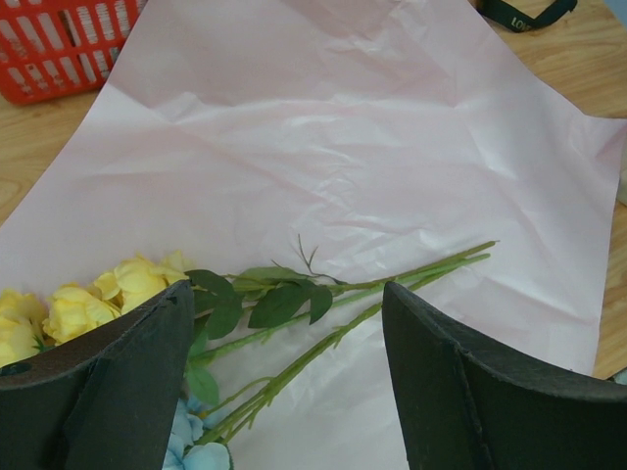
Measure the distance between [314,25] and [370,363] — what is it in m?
0.316

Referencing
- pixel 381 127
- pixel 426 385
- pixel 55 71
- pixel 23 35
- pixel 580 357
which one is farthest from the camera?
pixel 381 127

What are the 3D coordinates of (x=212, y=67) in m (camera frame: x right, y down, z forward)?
(-0.098, -0.162, 0.404)

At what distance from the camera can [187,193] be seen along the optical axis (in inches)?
15.82

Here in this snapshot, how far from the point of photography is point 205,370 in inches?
12.33

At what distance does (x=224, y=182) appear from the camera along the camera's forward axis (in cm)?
41.5

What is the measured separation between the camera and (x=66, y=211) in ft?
1.206

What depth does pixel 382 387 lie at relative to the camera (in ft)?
1.216

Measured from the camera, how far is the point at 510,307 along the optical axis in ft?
1.408

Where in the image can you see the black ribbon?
(516, 17)

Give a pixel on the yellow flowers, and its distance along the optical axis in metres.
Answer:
[73,308], 0.272 metres

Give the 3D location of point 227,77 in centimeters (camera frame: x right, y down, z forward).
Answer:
(-8.5, -15.6, 41.6)

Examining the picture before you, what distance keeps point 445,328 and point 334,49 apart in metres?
0.385

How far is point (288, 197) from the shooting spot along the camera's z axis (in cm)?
42.5

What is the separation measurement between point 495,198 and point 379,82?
18.3 centimetres

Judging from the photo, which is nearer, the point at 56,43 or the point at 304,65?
the point at 56,43

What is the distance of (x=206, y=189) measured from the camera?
1.337 feet

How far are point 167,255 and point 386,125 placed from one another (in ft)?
0.928

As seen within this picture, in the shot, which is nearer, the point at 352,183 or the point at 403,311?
the point at 403,311
